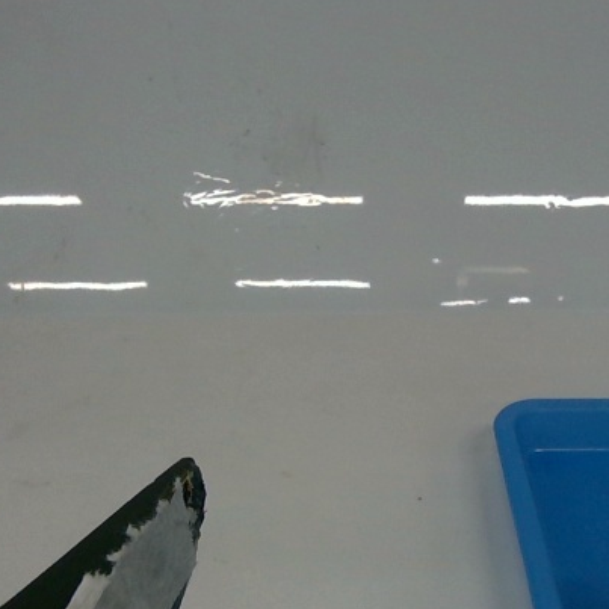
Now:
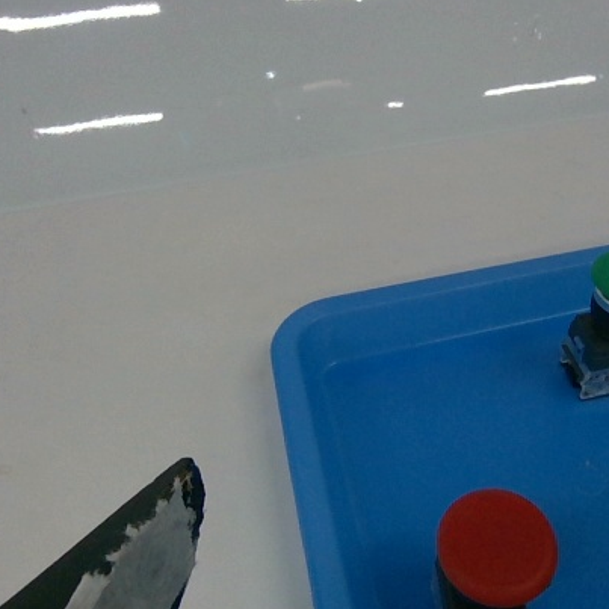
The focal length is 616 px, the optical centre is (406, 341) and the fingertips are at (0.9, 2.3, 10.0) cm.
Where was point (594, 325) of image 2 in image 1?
out of view
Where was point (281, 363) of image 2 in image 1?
[505, 434]
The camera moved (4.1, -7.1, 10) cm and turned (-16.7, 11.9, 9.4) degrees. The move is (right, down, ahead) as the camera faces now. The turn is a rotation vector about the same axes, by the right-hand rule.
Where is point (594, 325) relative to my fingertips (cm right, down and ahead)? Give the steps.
Match in image 1: out of view, so can't triangulate
Depth ≈ 29.9 cm
Right of the camera = (x − centre x) × depth ÷ focal length = (594 − 406) × 29.9 ÷ 616 = 9.1 cm
Down from the camera = (y − centre y) × depth ÷ focal length = (325 − 341) × 29.9 ÷ 616 = -0.8 cm
From the fingertips = (right, down, depth) − fingertips = (9.1, -0.8, 29.9) − (0.9, 2.3, 10.0) = (8.2, -3.1, 19.9) cm
Between the fingers? no
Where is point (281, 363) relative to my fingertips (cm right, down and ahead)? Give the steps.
Match in image 1: (505, 434)
Lens distortion: small
Without the rotation = (505, 434) rotated by (16.7, -11.9, -9.4) degrees = (375, 247)
Disparity in y = 247 − 363 = -116 px
Pixels from centre = 247 − 341 = -94 px
Depth = (focal length × move down − pixels from centre × move ahead) ÷ disparity = (616 × (-7.1) − (-94) × 10) ÷ (-116) = (-4373.6 − (-940)) ÷ (-116) = -3433.6 ÷ (-116) = 29.6 cm
Right of the camera = (x − centre x) × depth ÷ focal length = (281 − 406) × 29.6 ÷ 616 = -6.0 cm
Down from the camera = (y − centre y) × depth ÷ focal length = (363 − 341) × 29.6 ÷ 616 = 1.1 cm
From the fingertips = (right, down, depth) − fingertips = (-6.0, 1.1, 29.6) − (0.9, 2.3, 10.0) = (-6.9, -1.2, 19.6) cm
Between the fingers? no
